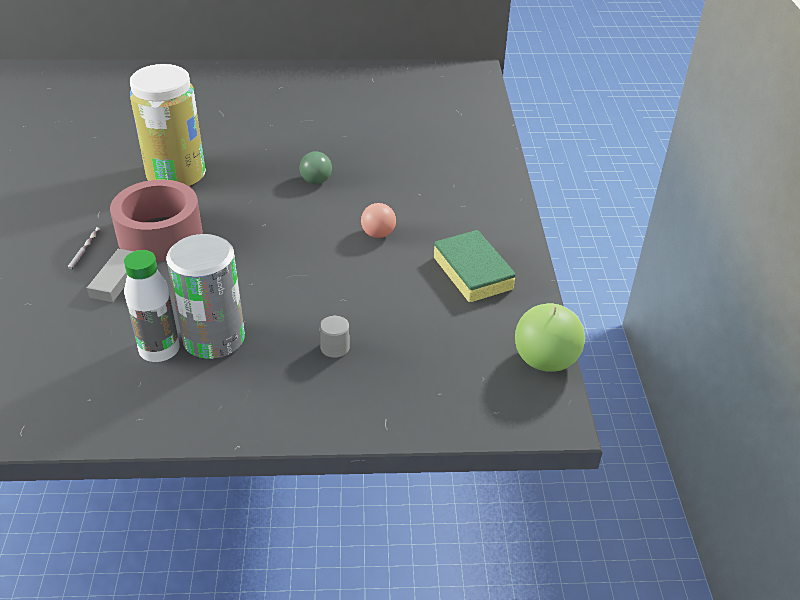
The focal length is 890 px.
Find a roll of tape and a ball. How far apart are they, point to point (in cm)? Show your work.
Roll of tape: at (152, 207), depth ~ 111.6 cm
Ball: at (315, 167), depth ~ 116.1 cm
Offset across the image ~ 20.8 cm
Depth offset = 116.1 - 111.6 = 4.5 cm
Distance = sqrt(offset across the image**2 + depth offset**2) = sqrt(20.8**2 + 4.5**2) = 21.3 cm
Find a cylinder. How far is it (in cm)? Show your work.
Pixel: (334, 336)
Opposite edges: (333, 316), (335, 356)
Apparent size = sqrt((335 - 333)**2 + (356 - 316)**2) = 40 px
Real size ~ 4.2 cm
Distance from the camera = focal length * real size / apparent size = 890 * 4.2 / 40 = 93.5 cm
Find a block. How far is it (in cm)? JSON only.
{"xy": [110, 278], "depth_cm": 101.4}
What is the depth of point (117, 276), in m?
1.016
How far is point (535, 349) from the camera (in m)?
0.904
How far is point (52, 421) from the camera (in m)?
0.877
